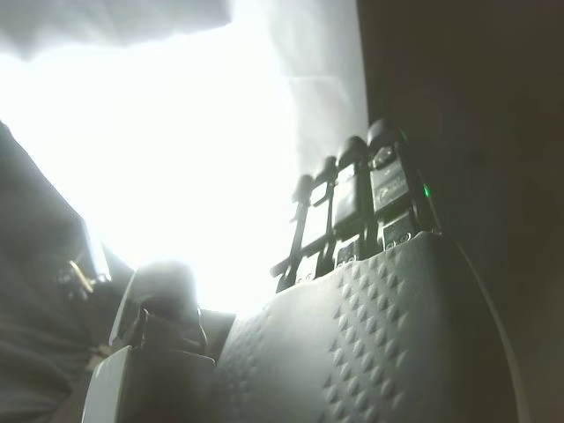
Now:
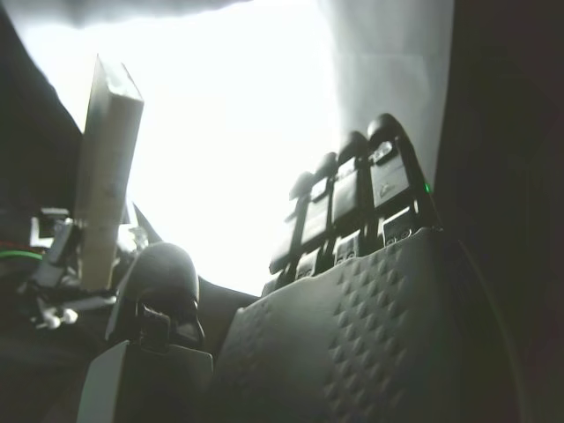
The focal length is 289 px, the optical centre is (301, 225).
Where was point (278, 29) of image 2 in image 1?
[217, 57]
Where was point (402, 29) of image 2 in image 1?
[321, 55]
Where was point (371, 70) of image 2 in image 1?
[301, 89]
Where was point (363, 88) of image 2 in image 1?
[297, 105]
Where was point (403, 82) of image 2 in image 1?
[329, 99]
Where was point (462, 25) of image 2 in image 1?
[369, 49]
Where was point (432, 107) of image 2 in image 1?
[356, 119]
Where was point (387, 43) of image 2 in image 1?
[311, 67]
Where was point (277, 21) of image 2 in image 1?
[215, 50]
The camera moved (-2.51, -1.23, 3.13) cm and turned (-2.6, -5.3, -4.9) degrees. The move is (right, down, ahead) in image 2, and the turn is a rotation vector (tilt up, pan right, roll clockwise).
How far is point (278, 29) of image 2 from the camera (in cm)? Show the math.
Same point in image 1: (217, 57)
Lens distortion: small
Corrected for the turn = (217, 57) rotated by (2.6, 5.3, 4.9) degrees = (259, 37)
Parallax in x = 259 - 278 = -19 px
Pixels from centre = 259 - 301 = -42 px
Depth = (focal length * move right - pixels from centre * move ahead) / parallax = (289 * (-2.51) - (-42) * 3.13) / (-19) = (-725.39 - (-131.46)) / (-19) = -593.93 / (-19) = 31.3 cm
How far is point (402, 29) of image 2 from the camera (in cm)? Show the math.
Same point in image 1: (321, 55)
Lens distortion: small
Corrected for the turn = (321, 55) rotated by (2.6, 5.3, 4.9) degrees = (365, 38)
Parallax in x = 365 - 402 = -37 px
Pixels from centre = 365 - 301 = 64 px
Depth = (focal length * move right - pixels from centre * move ahead) / parallax = (289 * (-2.51) - 64 * 3.13) / (-37) = (-725.39 - 200.32) / (-37) = -925.71 / (-37) = 25.0 cm
